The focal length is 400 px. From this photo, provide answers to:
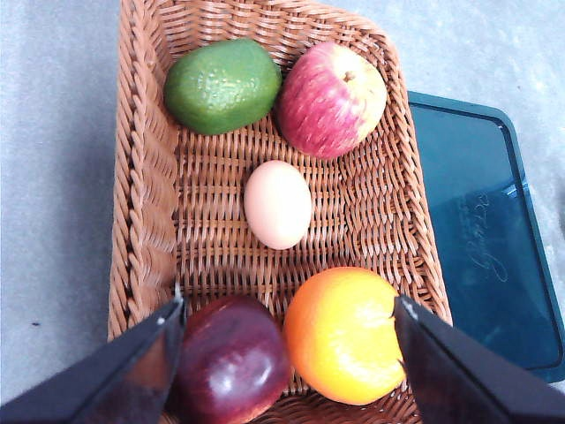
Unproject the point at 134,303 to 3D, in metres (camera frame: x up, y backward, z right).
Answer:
(-0.043, -0.187, -0.074)

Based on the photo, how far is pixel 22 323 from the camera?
0.721 ft

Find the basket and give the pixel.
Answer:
[146,177]

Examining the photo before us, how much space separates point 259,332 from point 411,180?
0.154 m

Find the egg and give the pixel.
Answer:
[278,205]

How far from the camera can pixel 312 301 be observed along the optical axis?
23.1 cm

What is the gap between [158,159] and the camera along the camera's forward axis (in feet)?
0.766

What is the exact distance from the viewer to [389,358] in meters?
0.224

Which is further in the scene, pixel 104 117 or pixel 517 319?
pixel 517 319

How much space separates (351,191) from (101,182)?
17.8 centimetres

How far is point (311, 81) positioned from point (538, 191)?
0.319 meters

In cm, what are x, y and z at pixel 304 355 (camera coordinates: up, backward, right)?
(-8.0, -22.4, 0.6)

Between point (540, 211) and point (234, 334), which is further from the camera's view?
point (540, 211)

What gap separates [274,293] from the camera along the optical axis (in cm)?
27.2

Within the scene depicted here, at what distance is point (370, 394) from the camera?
0.225 meters

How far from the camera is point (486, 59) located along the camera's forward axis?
1.565 ft

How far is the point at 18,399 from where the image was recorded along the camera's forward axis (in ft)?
0.242

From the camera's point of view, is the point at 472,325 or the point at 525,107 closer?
the point at 472,325

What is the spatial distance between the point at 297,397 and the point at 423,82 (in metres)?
0.326
